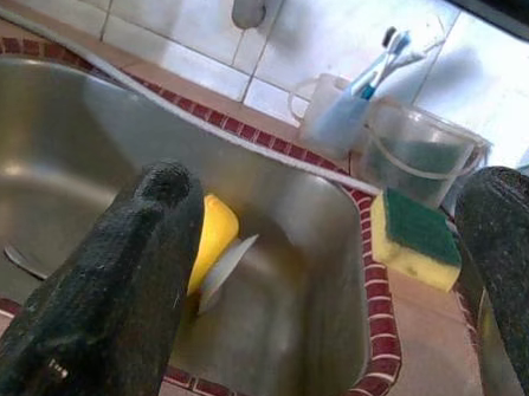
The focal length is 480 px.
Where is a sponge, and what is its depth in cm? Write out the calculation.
Location: (413, 241)
Edge pixels: (370, 218), (460, 263)
Size in pixels = √((460 − 370)² + (263 − 218)²) = 101 px
Actual size ≈ 8.4 cm
Depth = focal length × actual size / size in pixels = 480 × 8.4 / 101 = 39.9 cm
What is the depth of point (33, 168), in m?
0.511
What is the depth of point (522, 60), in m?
0.500
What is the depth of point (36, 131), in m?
0.501
